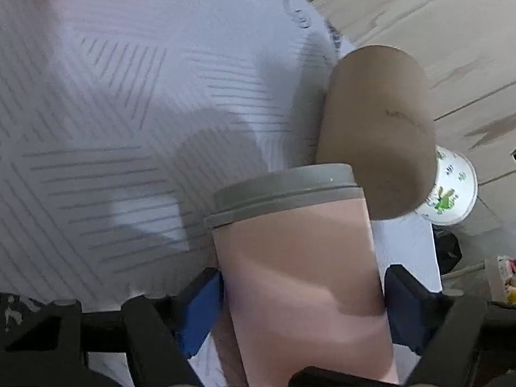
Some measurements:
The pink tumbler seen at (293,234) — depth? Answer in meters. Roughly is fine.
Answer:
Looking through the camera, the pink tumbler seen at (293,234) is about 0.13 m away.
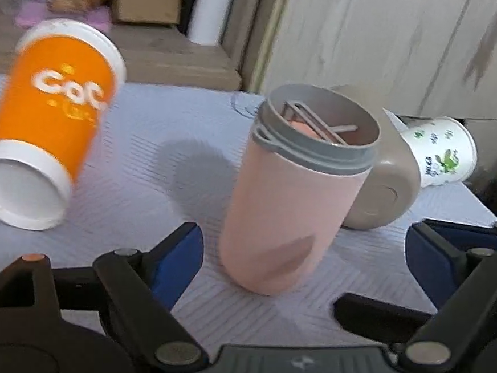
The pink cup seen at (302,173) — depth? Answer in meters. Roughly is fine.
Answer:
Looking through the camera, the pink cup seen at (302,173) is about 0.19 m away.
